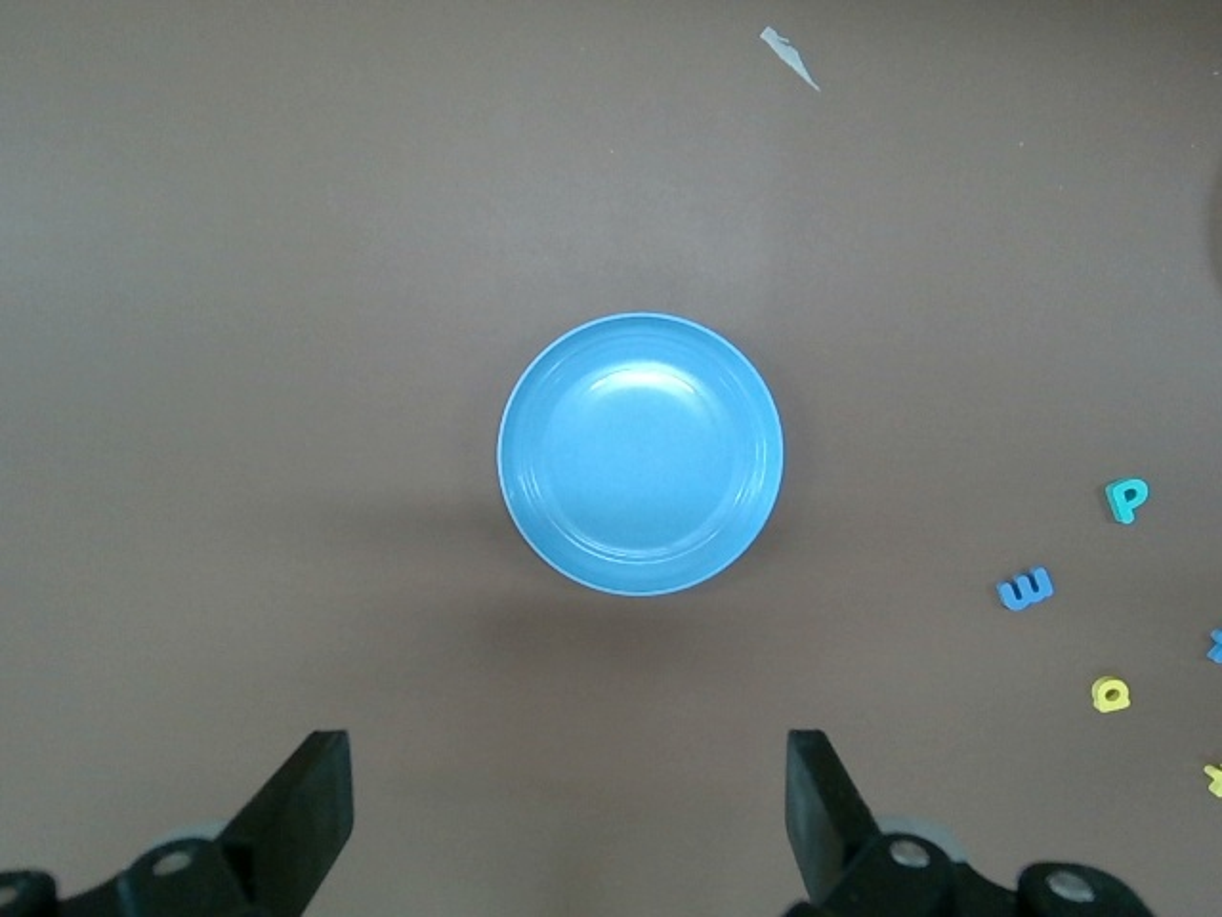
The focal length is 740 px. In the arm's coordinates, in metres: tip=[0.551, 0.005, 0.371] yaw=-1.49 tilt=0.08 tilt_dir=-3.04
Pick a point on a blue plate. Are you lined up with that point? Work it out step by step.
Blue plate: at (638, 449)
Spot straight below the gripper: (601, 467)
Gap right in the picture ≈ 0.026 m
Gap up in the picture ≈ 0.012 m
Picture right, in the arm's axes = (cos(yaw), sin(yaw)) = (cos(-1.49), sin(-1.49)) = (0.081, -0.997)
Picture up, in the arm's axes = (-sin(yaw), cos(yaw)) = (0.997, 0.081)
Move = gap right * picture right + gap up * picture up = 0.026 * (0.081, -0.997) + 0.012 * (0.997, 0.081) = (0.014, -0.025) m
New position = tip + move = (0.551, 0.005) + (0.014, -0.025) = (0.565, -0.020) m
Length of the move = sqrt(0.014^2 + (-0.025)^2) = 0.029 m
Lined up (within 0.02 m)? 0.029 >= 0.02, so no
